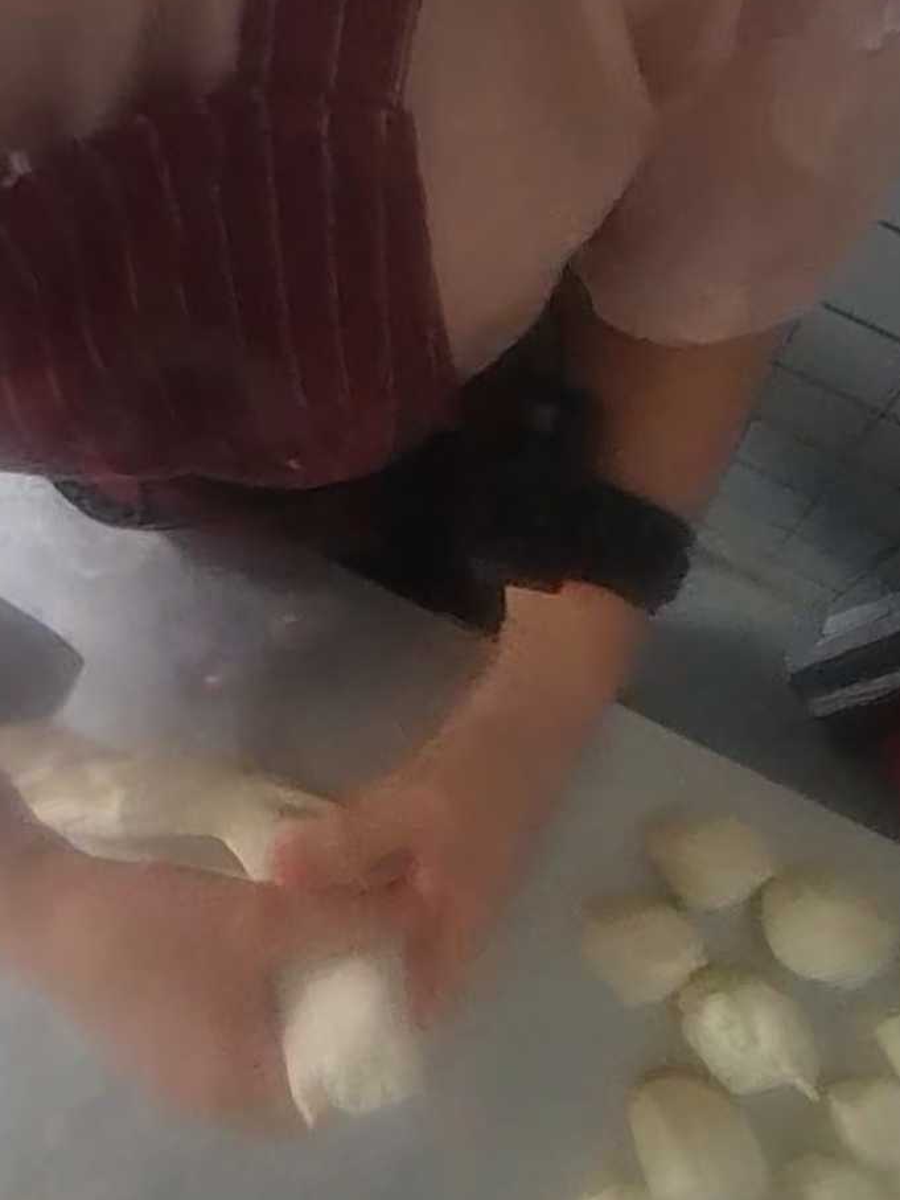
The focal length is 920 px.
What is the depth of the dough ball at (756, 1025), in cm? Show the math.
Endpoints: (681, 1033), (810, 1033)
Physical size ≈ 5.5 cm
Apparent size = 810 - 681 = 129 px
Distance = focal length × physical size / apparent size = 920 × 5.5 / 129 = 39.2 cm
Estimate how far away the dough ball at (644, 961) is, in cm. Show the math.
Endpoints: (583, 954), (705, 954)
Physical size ≈ 5.2 cm
Apparent size = 705 - 583 = 122 px
Distance = focal length × physical size / apparent size = 920 × 5.2 / 122 = 39.2 cm
